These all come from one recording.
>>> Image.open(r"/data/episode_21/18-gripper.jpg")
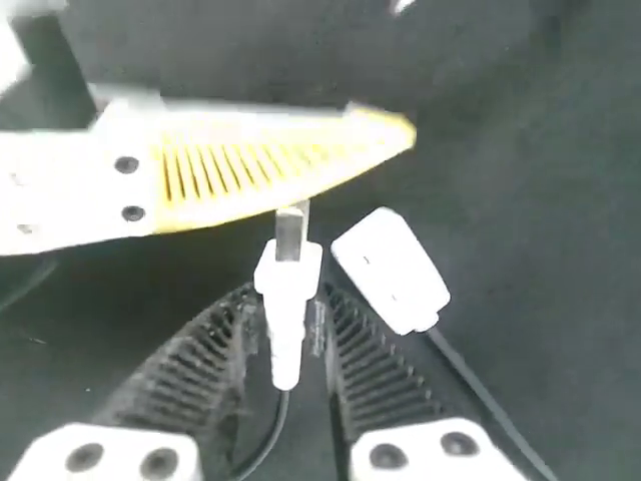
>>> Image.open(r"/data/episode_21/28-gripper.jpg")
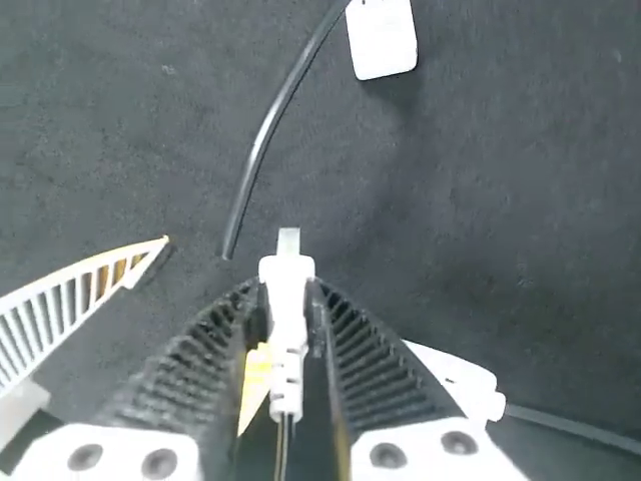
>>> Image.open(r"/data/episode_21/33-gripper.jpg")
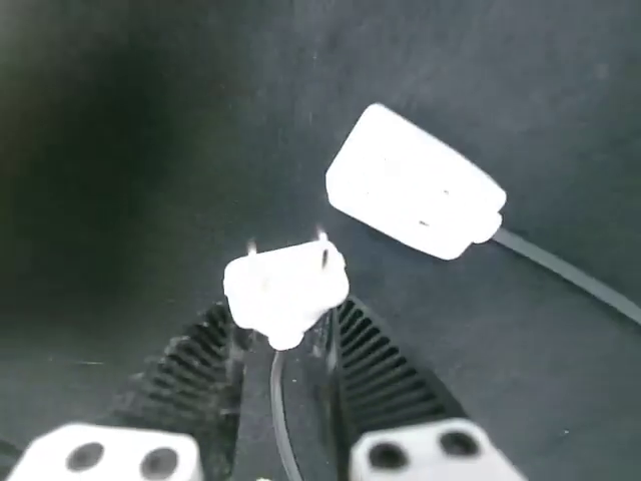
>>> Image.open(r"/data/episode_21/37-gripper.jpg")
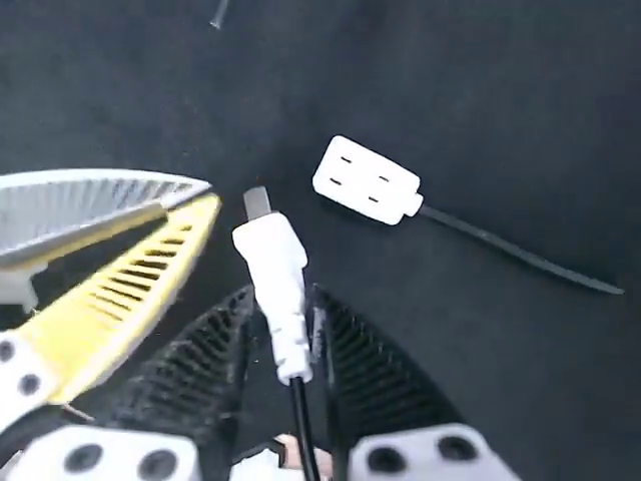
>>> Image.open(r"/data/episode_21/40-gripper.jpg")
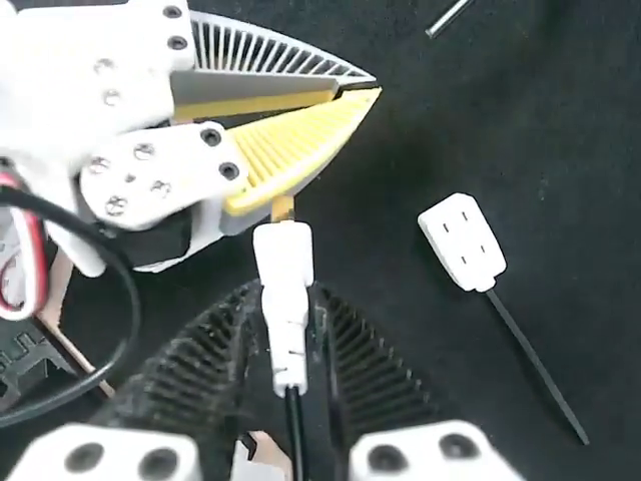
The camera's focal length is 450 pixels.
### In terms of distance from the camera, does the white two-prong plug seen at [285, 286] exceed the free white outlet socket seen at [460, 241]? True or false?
False.

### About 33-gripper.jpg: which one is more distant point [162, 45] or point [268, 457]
My answer is point [268, 457].

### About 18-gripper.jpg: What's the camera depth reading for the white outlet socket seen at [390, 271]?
Looks like 18.3 cm.

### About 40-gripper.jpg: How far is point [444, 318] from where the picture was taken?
Its depth is about 27.1 cm.

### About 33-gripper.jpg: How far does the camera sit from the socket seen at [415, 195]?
Depth: 13.2 cm.

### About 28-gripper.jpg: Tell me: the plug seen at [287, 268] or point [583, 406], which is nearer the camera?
The plug seen at [287, 268] is closest.

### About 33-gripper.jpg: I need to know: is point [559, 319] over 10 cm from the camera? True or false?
True.

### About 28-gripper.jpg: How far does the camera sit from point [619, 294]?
I'd say 19.3 cm.

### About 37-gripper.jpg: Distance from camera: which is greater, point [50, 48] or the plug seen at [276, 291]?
Probably point [50, 48].

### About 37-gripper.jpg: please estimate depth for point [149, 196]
Estimated at 13.1 cm.

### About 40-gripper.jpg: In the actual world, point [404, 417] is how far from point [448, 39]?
About 22.3 cm, straight-line.

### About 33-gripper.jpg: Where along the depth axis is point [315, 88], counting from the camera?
Depth: 13.8 cm.

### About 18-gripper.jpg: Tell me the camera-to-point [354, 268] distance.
The depth is 18.0 cm.

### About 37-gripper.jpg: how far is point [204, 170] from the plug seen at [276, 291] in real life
Looks like 13.1 cm.

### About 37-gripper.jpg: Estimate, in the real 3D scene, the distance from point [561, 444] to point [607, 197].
Straight line: 14.8 cm.

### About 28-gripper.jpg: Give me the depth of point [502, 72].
About 21.0 cm from the camera.

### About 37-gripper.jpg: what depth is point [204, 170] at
Looks like 24.3 cm.

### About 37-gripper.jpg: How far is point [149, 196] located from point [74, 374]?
It comes to 5.1 cm.

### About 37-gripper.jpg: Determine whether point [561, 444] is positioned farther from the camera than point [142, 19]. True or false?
True.

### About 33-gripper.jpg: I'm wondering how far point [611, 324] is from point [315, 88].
Best guess: 14.0 cm.

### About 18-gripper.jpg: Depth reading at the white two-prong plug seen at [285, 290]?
Estimated at 11.8 cm.

